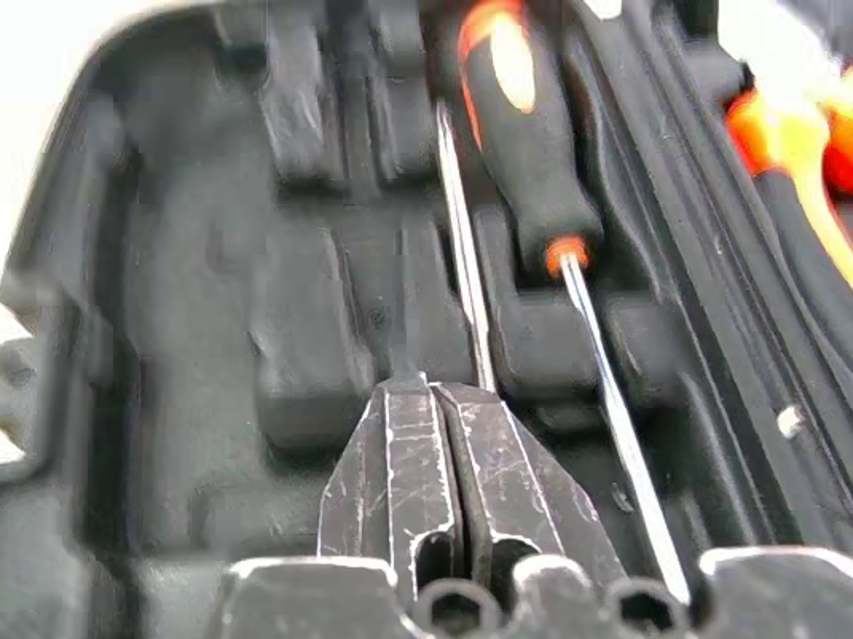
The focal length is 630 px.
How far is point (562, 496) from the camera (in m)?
0.069
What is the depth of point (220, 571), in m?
0.109
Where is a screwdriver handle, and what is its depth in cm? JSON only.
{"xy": [515, 104], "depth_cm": 15.4}
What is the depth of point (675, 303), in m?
0.125
